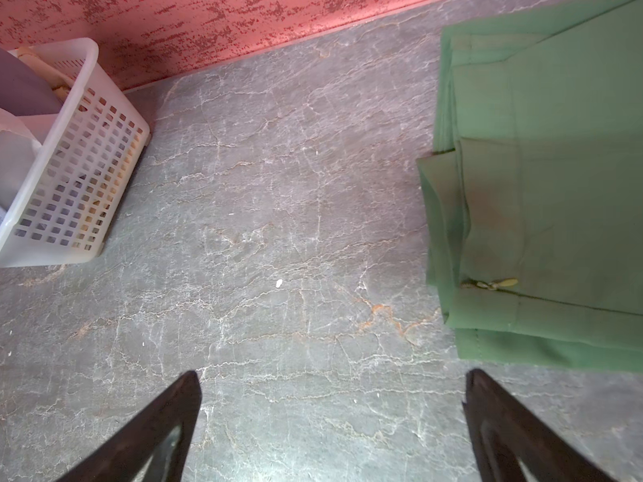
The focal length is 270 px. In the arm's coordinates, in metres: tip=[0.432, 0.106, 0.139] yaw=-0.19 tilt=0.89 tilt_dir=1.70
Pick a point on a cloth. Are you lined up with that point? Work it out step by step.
Cloth: at (570, 184)
Spot straight below the gripper: (390, 367)
Error right in the picture ≈ 0.126 m
Error up in the picture ≈ 0.104 m
Picture right, in the arm's axes = (cos(yaw), sin(yaw)) = (cos(-0.19), sin(-0.19)) = (0.982, -0.189)
Picture up, in the arm's axes = (-sin(yaw), cos(yaw)) = (0.189, 0.982)
Move = error right · picture right + error up · picture up = 0.126 · (0.982, -0.189) + 0.104 · (0.189, 0.982) = (0.143, 0.078) m
Goal = tip + move = (0.432, 0.106) + (0.143, 0.078) = (0.575, 0.184) m
Length of the move = √(0.143² + 0.078²) = 0.163 m
Lined up (within 0.02 m)? 0.163 ≥ 0.02, so no
